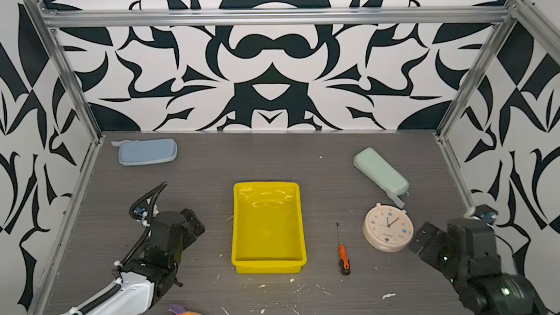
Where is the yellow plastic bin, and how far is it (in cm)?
(268, 236), 99.3 cm
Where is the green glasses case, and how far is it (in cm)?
(372, 163), 112.7 cm
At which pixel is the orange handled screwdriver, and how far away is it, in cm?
(344, 265), 91.4 cm
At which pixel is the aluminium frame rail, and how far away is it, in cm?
(47, 17), 93.9 cm
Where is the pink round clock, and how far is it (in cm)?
(386, 228), 98.0 cm
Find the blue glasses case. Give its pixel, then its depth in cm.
(147, 151), 114.6 cm
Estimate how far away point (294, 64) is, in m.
1.088
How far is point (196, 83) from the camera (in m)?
1.125
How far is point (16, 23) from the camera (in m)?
0.892
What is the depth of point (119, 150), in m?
1.152
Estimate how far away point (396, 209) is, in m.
1.010
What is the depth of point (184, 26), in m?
0.992
